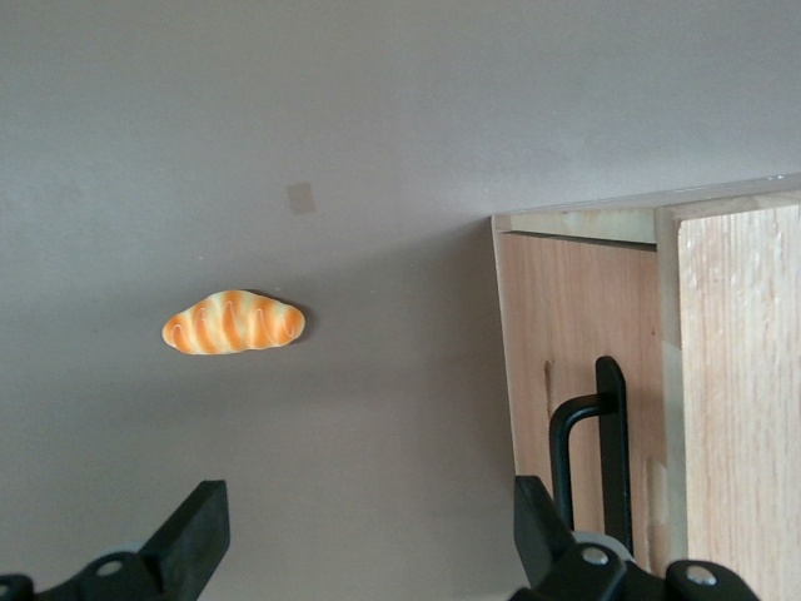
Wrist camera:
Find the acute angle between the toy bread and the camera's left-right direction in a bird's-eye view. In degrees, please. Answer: 0
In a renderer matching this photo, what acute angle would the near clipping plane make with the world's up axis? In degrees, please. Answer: 80
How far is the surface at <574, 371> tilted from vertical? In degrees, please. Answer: 0
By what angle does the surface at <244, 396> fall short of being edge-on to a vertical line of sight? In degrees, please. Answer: 90
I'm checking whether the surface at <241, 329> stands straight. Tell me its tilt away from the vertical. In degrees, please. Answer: 77
